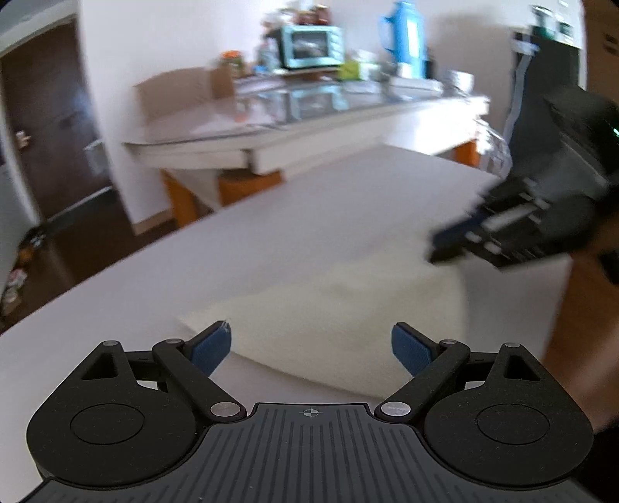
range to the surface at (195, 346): 10.7 centimeters
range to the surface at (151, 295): 25.2 centimeters
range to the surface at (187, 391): 6.8 centimeters
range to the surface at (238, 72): 147.0 centimeters
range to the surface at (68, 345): 19.9 centimeters
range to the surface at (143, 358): 8.4 centimeters
